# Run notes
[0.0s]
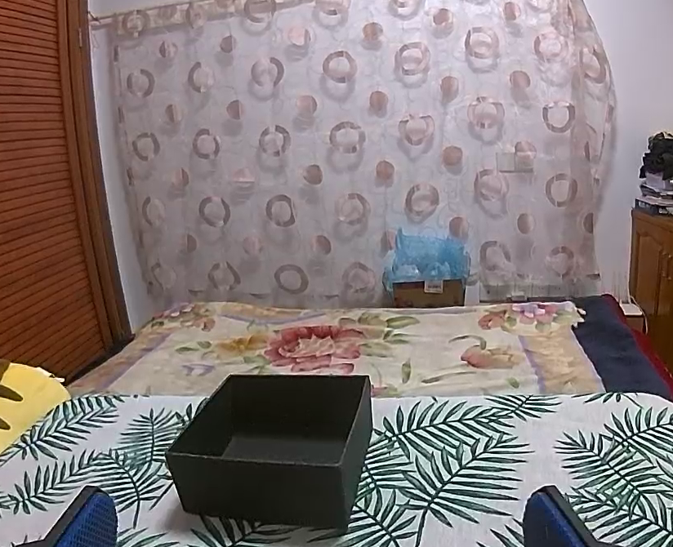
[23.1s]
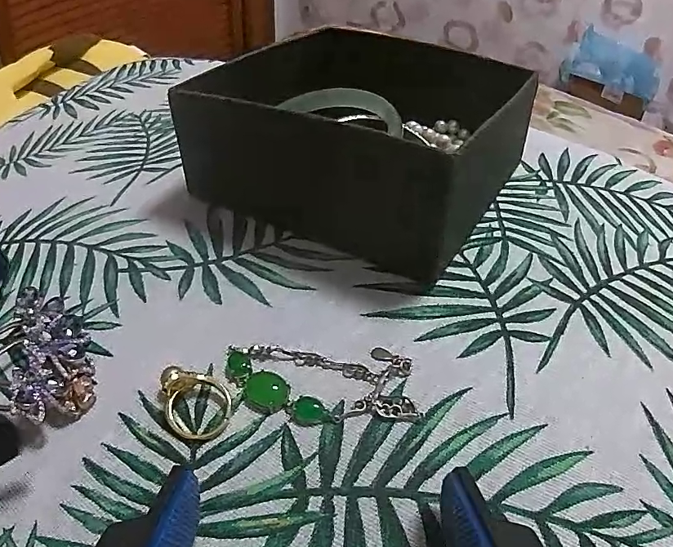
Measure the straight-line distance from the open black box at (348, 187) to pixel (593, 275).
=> 11.1 centimetres
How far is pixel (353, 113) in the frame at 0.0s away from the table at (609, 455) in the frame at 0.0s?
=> 201.1 centimetres
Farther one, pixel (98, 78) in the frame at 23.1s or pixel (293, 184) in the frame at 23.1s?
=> pixel (98, 78) in the frame at 23.1s
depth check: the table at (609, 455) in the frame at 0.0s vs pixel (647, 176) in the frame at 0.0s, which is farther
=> pixel (647, 176) in the frame at 0.0s
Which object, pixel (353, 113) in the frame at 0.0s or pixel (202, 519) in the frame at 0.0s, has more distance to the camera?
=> pixel (353, 113) in the frame at 0.0s
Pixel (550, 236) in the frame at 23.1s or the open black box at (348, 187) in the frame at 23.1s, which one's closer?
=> the open black box at (348, 187) in the frame at 23.1s
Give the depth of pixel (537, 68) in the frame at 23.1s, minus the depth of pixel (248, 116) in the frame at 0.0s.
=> -37.8 centimetres
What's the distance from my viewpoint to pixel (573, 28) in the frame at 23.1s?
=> 166.9 centimetres
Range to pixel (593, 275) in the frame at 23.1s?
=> 19.8 centimetres
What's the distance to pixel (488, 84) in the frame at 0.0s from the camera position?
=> 203.6 centimetres
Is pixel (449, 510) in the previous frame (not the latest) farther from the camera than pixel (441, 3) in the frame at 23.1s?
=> no
